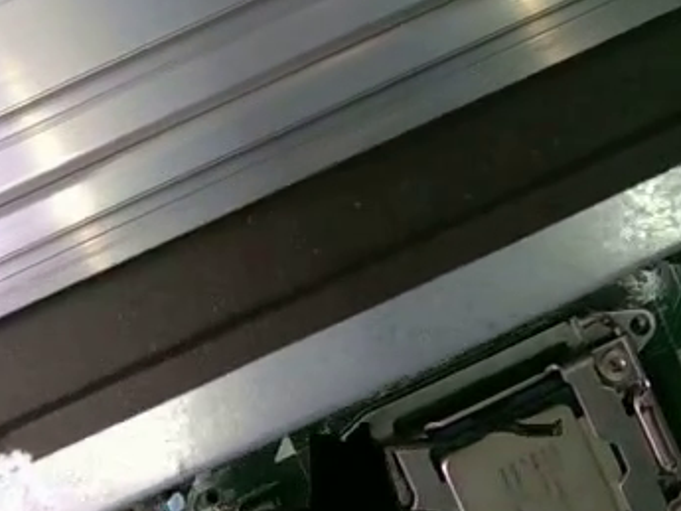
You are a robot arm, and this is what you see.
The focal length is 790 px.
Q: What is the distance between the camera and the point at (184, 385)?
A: 6.4 cm
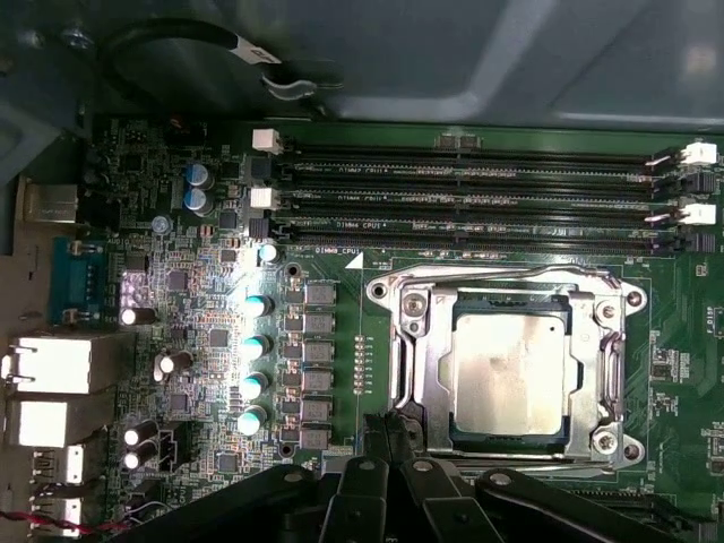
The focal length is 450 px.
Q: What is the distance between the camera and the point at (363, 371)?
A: 16.5 cm
